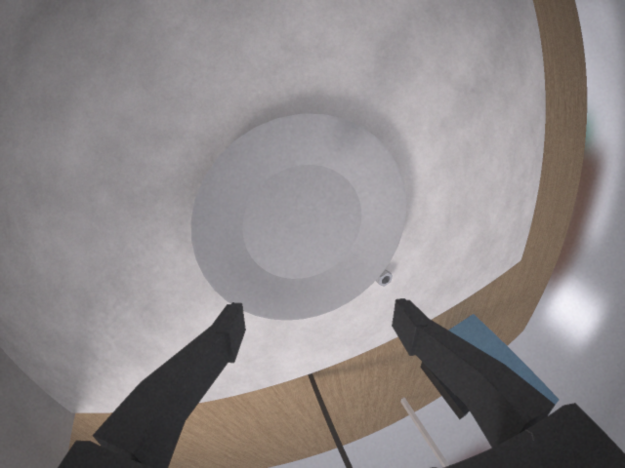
shallower of the nut at (385, 279) and the plate at (299, 216): the plate
closer: the spot at (406, 246) or the spot at (183, 326): the spot at (183, 326)
the spot at (249, 402) depth from viewpoint: 168.6 centimeters
the spot at (342, 398) distance to camera: 209.2 centimeters
the spot at (169, 214) distance to camera: 20.5 centimeters
